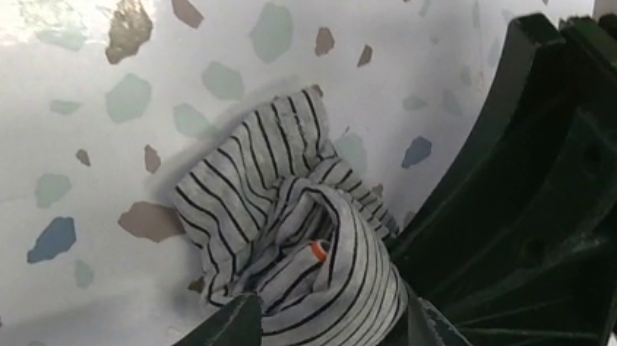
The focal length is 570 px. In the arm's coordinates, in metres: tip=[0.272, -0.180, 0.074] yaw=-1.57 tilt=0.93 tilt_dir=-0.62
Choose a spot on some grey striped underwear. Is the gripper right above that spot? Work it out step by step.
Grey striped underwear: at (285, 225)
Where the gripper would land: (265, 282)
Error right in the image: about 0.011 m
Error up in the image: about 0.017 m
Image right, in the arm's axes = (cos(yaw), sin(yaw)) = (cos(-1.57), sin(-1.57)) = (0.001, -1.000)
Image up, in the arm's axes = (-sin(yaw), cos(yaw)) = (1.000, 0.001)
Move = error right * image right + error up * image up = 0.011 * (0.001, -1.000) + 0.017 * (1.000, 0.001) = (0.017, -0.011) m
New position = tip + move = (0.272, -0.180) + (0.017, -0.011) = (0.289, -0.191) m
Distance to move = sqrt(0.017^2 + (-0.011)^2) = 0.02025 m
Lined up (within 0.02 m)? 0.02025 >= 0.02, so no
